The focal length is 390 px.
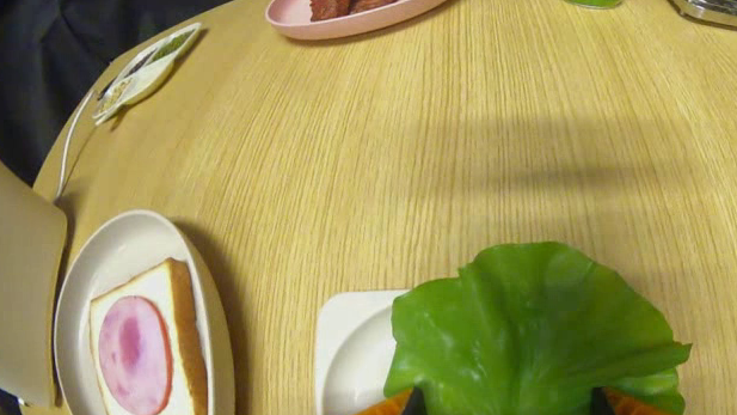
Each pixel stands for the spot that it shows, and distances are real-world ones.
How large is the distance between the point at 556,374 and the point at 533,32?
10.35 inches

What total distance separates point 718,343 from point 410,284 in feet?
0.48

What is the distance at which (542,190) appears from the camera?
0.18 meters

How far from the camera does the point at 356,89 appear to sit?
0.27 meters

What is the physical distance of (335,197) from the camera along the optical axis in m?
0.22

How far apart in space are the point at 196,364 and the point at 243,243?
0.278 ft

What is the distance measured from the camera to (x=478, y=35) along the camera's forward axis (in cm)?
26.3

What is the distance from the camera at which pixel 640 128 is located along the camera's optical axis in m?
0.18

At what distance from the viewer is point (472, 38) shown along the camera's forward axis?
0.26 meters

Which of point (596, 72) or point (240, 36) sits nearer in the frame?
point (596, 72)

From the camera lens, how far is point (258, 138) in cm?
27.6

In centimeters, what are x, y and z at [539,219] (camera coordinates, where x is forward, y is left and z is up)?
(17.1, -7.9, -0.6)

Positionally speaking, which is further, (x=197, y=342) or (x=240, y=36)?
(x=240, y=36)

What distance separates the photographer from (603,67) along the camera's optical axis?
21.0 centimetres

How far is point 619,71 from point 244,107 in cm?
28.3

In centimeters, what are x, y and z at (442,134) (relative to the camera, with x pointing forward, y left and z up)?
(21.8, -4.0, 4.8)

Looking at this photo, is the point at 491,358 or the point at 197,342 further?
the point at 197,342

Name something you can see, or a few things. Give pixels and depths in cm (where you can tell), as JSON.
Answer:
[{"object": "plate", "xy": [118, 255]}, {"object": "wooden table", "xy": [572, 141], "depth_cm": 18.7}, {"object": "white tray", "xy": [351, 351], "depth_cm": 16.4}, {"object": "ham slice", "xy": [148, 351]}]
